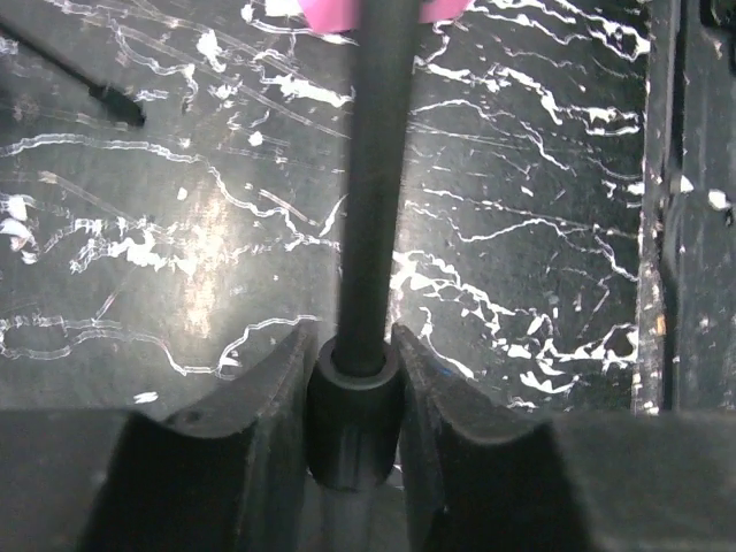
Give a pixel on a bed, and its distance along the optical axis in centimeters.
There isn't a bed in this view.
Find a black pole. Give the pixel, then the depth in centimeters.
(374, 173), 8.9 centimetres
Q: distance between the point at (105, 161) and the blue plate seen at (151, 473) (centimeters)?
This image doesn't seem to have a blue plate in it.
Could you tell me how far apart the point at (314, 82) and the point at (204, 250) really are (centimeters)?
They're about 11.2 centimetres apart.
